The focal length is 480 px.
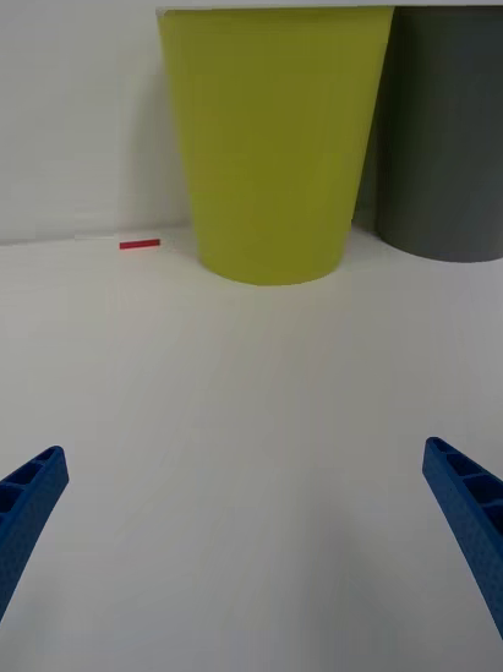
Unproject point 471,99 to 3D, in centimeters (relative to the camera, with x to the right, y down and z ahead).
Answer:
(18.9, -20.3, 40.4)

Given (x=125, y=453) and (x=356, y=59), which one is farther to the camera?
(x=356, y=59)

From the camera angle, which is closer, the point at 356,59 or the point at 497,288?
the point at 356,59

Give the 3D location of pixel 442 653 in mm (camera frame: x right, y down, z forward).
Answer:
(75, 125, 192)

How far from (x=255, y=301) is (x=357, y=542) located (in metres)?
0.247

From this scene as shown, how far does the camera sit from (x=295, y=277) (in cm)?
45.9

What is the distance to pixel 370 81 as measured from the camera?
37.8cm

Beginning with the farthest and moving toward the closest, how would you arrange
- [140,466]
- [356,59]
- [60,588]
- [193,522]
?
[356,59] > [140,466] > [193,522] > [60,588]

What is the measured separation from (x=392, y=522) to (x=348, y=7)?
328 millimetres

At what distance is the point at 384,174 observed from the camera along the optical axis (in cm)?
50.9

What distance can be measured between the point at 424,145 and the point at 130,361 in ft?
1.098

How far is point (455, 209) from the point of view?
467 millimetres

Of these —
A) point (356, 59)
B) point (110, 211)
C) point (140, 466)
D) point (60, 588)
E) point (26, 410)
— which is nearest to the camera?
point (60, 588)

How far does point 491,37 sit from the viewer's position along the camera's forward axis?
368 mm

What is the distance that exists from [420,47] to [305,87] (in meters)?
0.133

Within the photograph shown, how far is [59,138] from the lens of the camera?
19.75 inches

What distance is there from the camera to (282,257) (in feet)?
1.454

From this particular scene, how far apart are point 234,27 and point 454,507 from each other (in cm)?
32.8

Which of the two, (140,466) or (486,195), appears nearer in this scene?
(140,466)

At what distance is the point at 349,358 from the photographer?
1.202ft

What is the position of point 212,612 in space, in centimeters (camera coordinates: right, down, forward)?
(-1.7, 11.8, 20.8)

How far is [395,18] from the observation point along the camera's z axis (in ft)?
1.339
